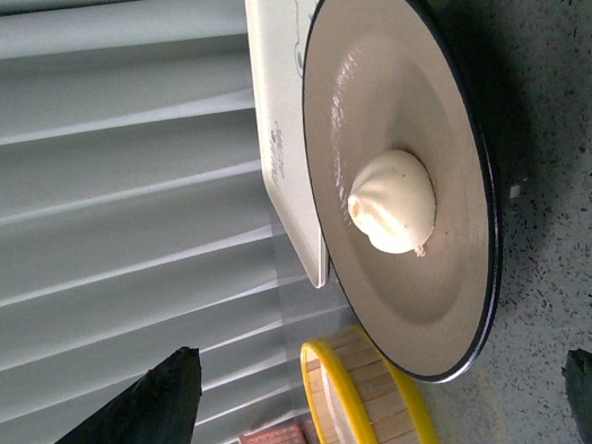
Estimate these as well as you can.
### What forward distance along the gripper's pointing direction separates the fingertips from the yellow-rimmed steamer basket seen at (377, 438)?
a. 35.2 cm
b. 17.2 cm
b

### What forward distance along the gripper's pointing direction separates the fingertips from the taupe plate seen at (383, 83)?
a. 11.7 cm
b. 6.9 cm
c. 20.0 cm
c

### In order to align with the yellow-rimmed steamer basket, should the arm translate left or right?
a. left
b. right
b

### How much should the hand move up or down, in its own frame, to line up with the yellow-rimmed steamer basket?
a. up: 24.6 cm
b. down: 24.6 cm
b

### If I wanted my jaws lined up with the taupe plate, how far would I slide sideways in centimetres?
right: 1.9 cm

### In image space from the wrist cam, does the gripper go up or down toward the taupe plate?
a. up
b. down
a

